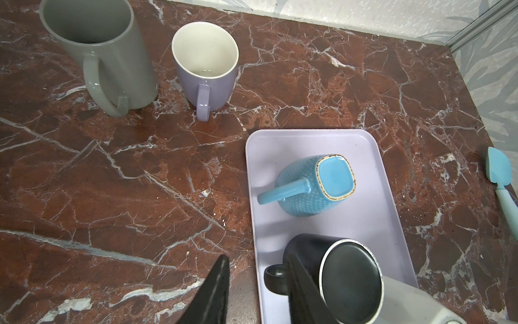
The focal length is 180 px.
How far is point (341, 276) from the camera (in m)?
0.194
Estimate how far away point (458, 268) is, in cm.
34.6
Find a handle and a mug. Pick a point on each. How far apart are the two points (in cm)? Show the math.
Handle: at (297, 187), depth ~ 21.9 cm
Mug: at (94, 28), depth ~ 23.0 cm
Offset in the image plane ~ 31.6 cm
Depth offset = 23.0 - 21.9 = 1.1 cm
Straight-line distance = sqrt(offset in the image plane**2 + depth offset**2) = sqrt(31.6**2 + 1.1**2) = 31.6 cm
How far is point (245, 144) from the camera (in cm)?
31.3
